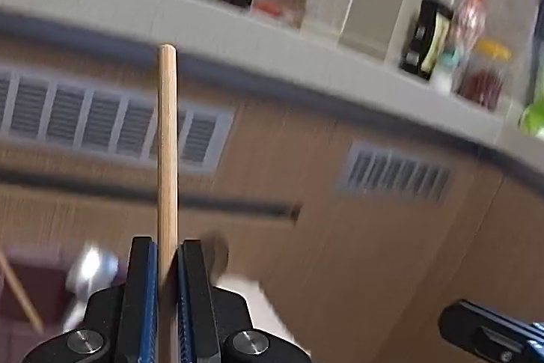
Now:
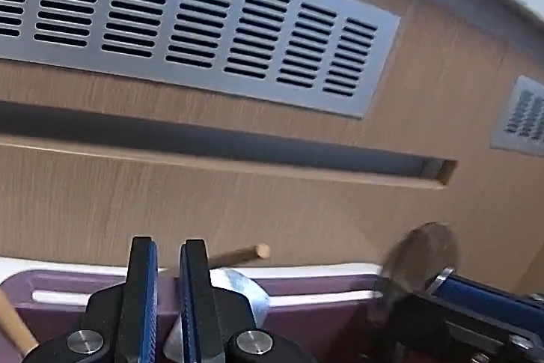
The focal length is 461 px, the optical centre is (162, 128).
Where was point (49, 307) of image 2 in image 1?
[14, 257]
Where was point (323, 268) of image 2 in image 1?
hidden
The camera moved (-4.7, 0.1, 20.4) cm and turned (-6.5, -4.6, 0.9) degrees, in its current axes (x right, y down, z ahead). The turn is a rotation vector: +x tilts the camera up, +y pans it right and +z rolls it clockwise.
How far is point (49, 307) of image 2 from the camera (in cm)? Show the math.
Match in image 1: (14, 257)
Lens distortion: too large to triangulate
Estimated depth ~ 14.4 cm
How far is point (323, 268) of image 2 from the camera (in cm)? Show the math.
Match in image 1: hidden, so can't triangulate
Estimated depth ~ 36.1 cm
